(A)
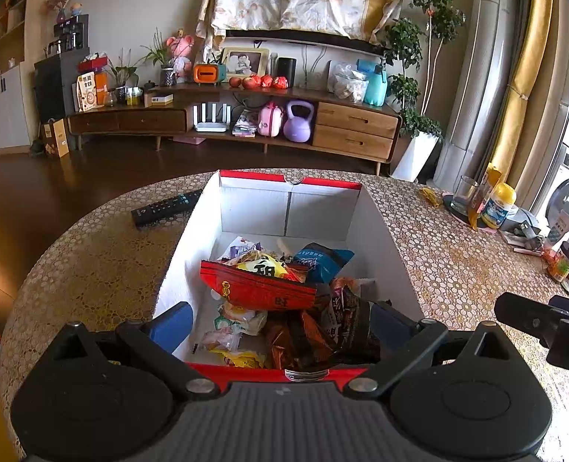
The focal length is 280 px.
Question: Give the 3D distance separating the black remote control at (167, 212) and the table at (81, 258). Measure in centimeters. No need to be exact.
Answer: Approximately 16 centimetres

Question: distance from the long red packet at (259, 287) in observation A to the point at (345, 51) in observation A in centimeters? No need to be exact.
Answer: Approximately 185 centimetres

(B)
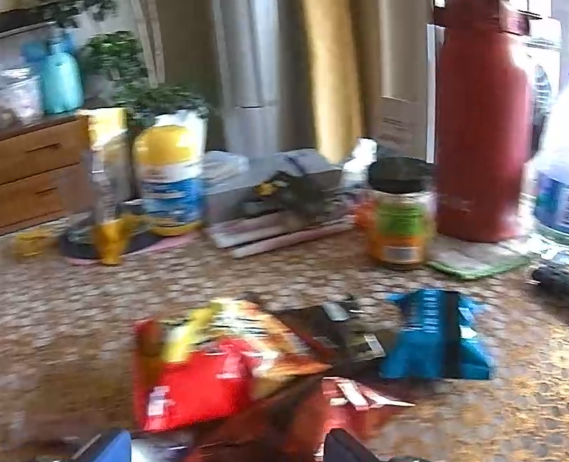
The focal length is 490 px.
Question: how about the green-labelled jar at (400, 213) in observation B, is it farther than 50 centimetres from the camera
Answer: No

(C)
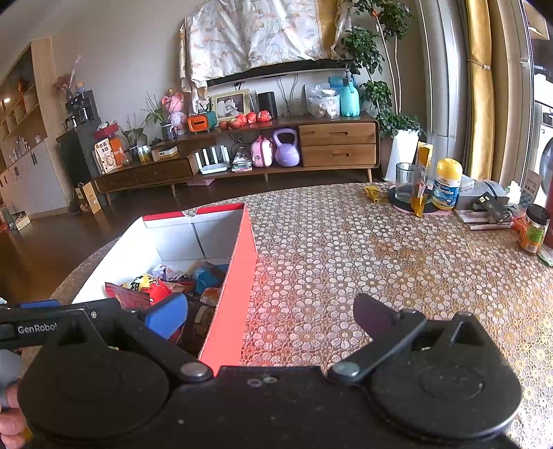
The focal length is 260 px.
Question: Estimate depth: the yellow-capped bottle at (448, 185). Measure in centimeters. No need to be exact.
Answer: Approximately 44 centimetres

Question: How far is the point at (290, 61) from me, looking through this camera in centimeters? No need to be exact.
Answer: Approximately 145 centimetres

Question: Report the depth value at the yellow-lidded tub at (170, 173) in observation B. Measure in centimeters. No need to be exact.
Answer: Approximately 47 centimetres

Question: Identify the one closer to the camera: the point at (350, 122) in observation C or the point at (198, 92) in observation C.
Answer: The point at (350, 122) in observation C

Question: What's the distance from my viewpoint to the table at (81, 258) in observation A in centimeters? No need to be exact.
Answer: Approximately 34 centimetres

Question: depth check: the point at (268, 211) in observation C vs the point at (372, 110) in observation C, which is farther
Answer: The point at (372, 110) in observation C

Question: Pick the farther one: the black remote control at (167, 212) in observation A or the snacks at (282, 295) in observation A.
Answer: The black remote control

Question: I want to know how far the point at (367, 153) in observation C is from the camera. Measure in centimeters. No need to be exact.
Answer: Approximately 152 centimetres

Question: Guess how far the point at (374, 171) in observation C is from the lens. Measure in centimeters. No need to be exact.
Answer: Approximately 162 centimetres

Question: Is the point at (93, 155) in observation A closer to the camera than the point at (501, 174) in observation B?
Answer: No

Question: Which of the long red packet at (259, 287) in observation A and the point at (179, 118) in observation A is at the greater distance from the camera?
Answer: The point at (179, 118) in observation A

